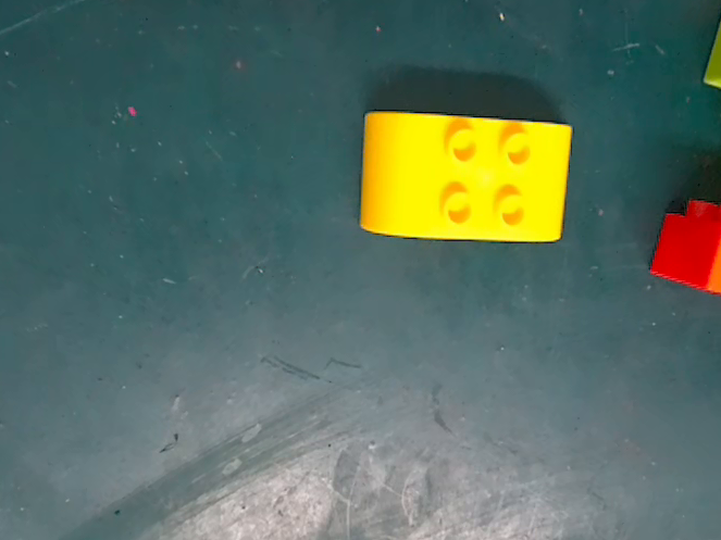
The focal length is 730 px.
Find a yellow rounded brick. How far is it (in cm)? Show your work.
Pixel: (457, 178)
Endpoints: (363, 172), (566, 184)
Span in pixels = √((566 - 363)² + (184 - 172)²) = 203 px
Physical span ≈ 5.9 cm
Depth = focal length × physical span / span in pixels = 730 × 5.9 / 203 = 21.2 cm
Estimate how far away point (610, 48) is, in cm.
22.7
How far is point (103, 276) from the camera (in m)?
0.210
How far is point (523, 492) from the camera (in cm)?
25.5
